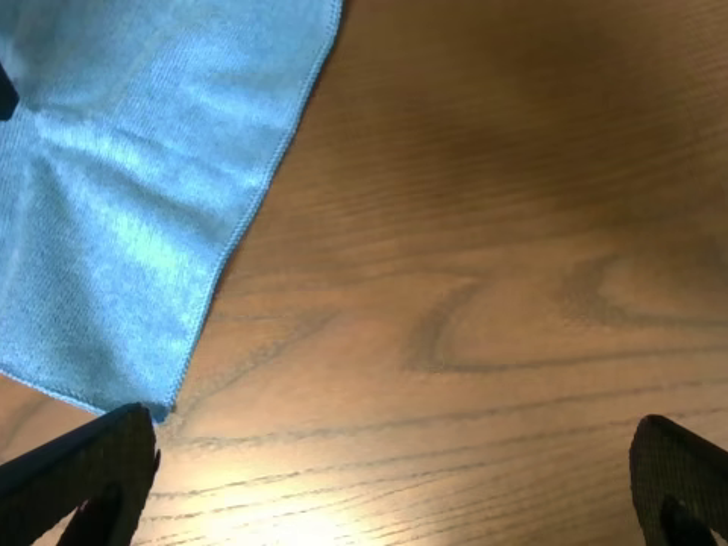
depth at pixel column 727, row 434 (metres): 0.258
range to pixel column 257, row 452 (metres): 0.266
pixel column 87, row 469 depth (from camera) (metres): 0.077
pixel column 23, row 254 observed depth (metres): 0.275
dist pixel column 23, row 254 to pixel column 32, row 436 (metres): 0.098
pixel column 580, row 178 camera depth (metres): 0.272
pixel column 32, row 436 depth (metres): 0.270
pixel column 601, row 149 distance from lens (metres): 0.273
